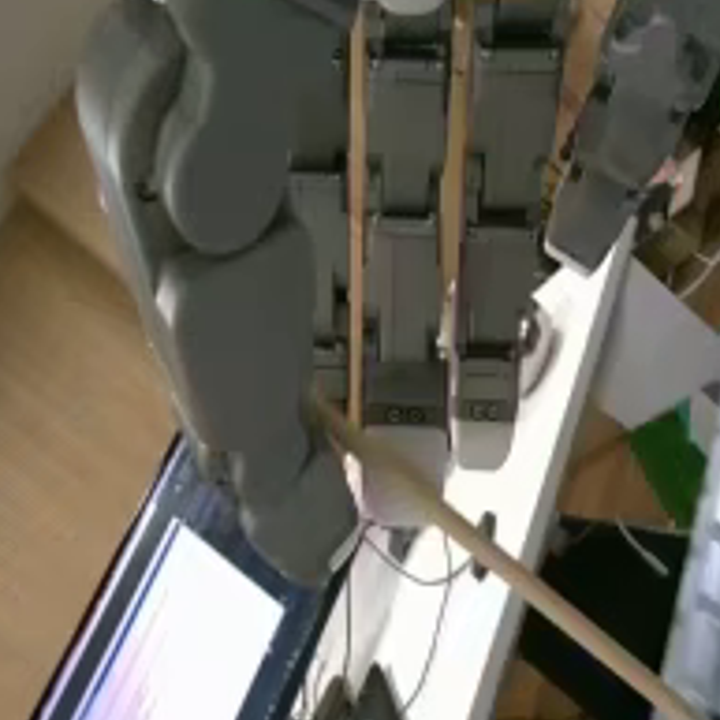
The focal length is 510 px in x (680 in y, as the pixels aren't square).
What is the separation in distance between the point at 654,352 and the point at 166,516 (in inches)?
28.73

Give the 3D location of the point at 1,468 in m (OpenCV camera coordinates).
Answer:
(-1.587, 0.363, 2.321)

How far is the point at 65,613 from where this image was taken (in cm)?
227.5

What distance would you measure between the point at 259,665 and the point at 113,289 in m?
2.161

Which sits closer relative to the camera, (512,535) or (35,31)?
(512,535)

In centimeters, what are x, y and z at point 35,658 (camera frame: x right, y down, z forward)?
(-138.2, 96.1, 222.5)

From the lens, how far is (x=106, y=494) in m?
2.399

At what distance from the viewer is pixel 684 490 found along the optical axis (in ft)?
3.346

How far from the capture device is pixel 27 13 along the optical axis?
81.75 inches

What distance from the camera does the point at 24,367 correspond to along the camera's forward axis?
2415 millimetres

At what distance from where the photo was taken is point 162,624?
0.791 metres

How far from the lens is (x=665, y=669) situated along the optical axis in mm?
213

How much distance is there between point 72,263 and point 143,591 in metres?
2.128

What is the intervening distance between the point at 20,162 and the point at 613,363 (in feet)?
8.655

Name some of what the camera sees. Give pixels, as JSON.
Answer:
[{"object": "chopstick", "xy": [557, 606]}]

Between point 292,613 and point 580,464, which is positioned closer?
point 292,613

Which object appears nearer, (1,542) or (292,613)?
(292,613)

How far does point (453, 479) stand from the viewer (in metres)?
0.793
